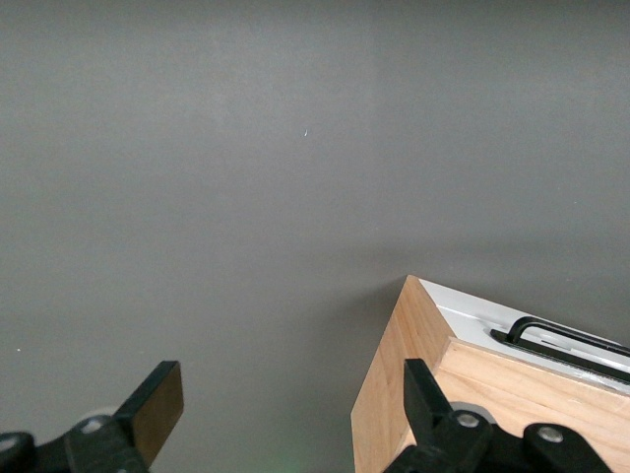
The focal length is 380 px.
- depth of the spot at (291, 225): 563 mm
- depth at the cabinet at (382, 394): 511 mm
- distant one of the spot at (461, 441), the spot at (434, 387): The spot at (434, 387)
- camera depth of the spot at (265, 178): 550 mm
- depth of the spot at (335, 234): 564 mm
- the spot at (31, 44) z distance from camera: 519 mm
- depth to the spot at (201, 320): 603 mm
